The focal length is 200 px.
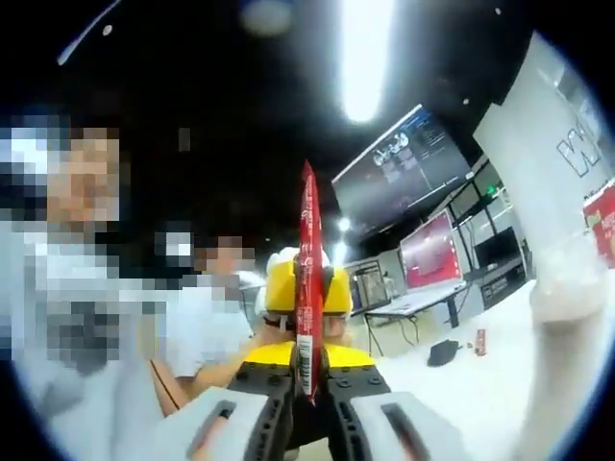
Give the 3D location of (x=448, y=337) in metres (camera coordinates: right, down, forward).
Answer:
(0.384, 0.244, 0.425)

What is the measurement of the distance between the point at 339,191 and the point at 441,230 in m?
0.535

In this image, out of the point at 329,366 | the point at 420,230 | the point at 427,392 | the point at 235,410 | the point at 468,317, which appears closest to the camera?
the point at 235,410

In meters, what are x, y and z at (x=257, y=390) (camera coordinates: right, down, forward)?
(-0.020, 0.054, 0.063)

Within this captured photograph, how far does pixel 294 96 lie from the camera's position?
156.0cm

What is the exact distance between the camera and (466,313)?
1.686 metres

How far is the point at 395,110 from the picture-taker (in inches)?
70.25

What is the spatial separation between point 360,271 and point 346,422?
6.316 metres

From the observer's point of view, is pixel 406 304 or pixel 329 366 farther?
pixel 406 304

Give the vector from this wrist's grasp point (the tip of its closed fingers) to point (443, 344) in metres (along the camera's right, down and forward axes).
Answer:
(0.282, 0.152, 0.209)

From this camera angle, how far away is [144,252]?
2519 mm

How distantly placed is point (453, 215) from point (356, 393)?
4.919 metres

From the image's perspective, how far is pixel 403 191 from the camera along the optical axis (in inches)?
26.51

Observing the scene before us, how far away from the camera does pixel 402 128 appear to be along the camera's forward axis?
0.624 meters

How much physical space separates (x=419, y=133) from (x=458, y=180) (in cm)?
23.0

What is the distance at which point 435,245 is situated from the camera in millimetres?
608

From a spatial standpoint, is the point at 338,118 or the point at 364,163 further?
the point at 338,118

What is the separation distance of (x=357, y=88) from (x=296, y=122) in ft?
2.584

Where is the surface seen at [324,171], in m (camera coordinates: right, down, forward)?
(0.219, -1.128, 2.782)

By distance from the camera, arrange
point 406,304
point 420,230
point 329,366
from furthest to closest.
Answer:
point 420,230 > point 406,304 > point 329,366

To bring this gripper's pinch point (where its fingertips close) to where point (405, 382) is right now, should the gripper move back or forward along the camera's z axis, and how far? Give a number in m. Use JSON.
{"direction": "forward", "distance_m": 0.155}

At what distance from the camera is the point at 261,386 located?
6.6cm

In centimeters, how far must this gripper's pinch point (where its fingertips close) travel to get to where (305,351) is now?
2.9

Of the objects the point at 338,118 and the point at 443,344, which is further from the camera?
the point at 338,118

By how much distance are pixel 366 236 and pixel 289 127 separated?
1763 millimetres

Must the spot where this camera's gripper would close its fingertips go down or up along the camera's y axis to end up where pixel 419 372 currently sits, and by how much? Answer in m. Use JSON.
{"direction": "down", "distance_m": 0.187}

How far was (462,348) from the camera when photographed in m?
0.311
